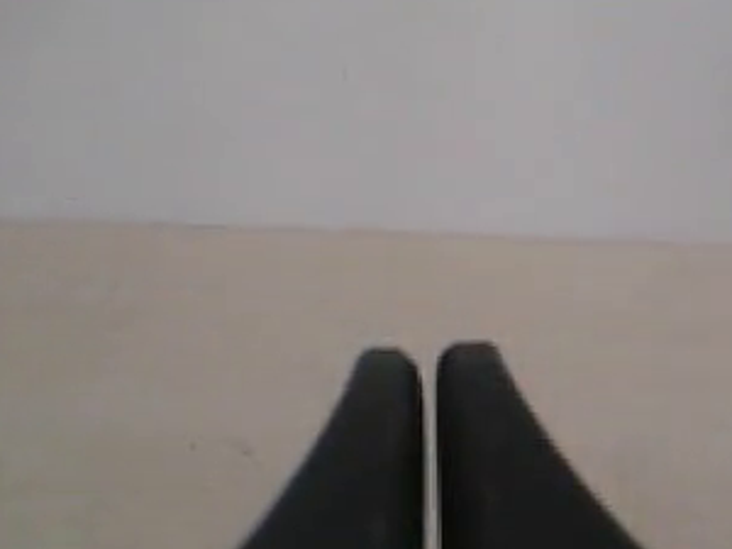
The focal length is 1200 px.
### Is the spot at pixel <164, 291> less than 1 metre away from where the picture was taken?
yes

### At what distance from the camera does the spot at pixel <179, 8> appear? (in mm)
about 674 millimetres

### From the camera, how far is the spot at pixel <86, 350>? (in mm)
about 604 millimetres

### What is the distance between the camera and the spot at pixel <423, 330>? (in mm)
about 633 millimetres

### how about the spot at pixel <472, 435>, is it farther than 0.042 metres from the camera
yes

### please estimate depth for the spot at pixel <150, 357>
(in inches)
about 23.6 inches

